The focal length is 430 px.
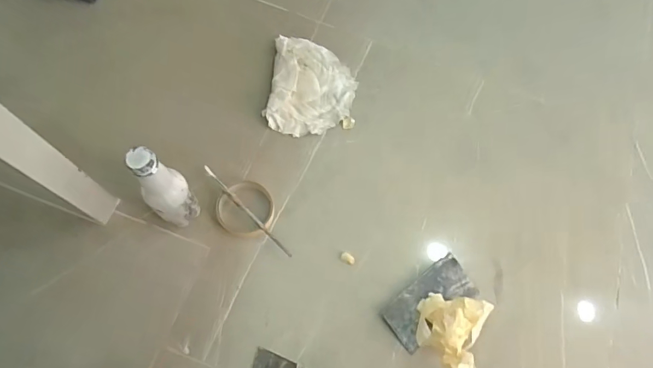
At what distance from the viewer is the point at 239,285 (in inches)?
24.21

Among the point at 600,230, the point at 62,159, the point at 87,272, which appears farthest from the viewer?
the point at 600,230

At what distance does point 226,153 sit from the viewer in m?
0.679

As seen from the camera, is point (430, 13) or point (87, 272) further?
point (430, 13)

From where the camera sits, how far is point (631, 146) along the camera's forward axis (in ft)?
2.393

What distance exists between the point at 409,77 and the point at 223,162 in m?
0.353

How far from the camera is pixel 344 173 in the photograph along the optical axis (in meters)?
0.688

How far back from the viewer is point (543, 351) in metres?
0.611

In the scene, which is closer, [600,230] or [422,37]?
[600,230]

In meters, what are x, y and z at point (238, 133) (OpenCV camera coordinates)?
(-0.144, -0.083, 0.696)

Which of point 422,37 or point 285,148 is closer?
point 285,148

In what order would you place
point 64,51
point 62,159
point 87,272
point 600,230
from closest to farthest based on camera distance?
point 62,159 < point 87,272 < point 600,230 < point 64,51

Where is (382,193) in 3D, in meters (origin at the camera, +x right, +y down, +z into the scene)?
(0.089, 0.014, 0.683)

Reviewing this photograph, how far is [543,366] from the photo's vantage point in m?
0.604

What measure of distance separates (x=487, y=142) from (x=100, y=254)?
2.087 feet

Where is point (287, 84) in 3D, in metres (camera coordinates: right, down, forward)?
(-0.064, -0.166, 0.710)

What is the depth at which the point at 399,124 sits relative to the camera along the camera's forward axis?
0.719m

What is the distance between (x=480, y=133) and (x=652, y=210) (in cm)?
29.8

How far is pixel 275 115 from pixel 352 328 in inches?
13.89

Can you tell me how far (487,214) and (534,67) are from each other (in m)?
0.315

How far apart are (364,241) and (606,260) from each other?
37.7 cm

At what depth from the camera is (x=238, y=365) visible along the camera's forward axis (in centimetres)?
57.9

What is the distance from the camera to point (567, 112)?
0.747m
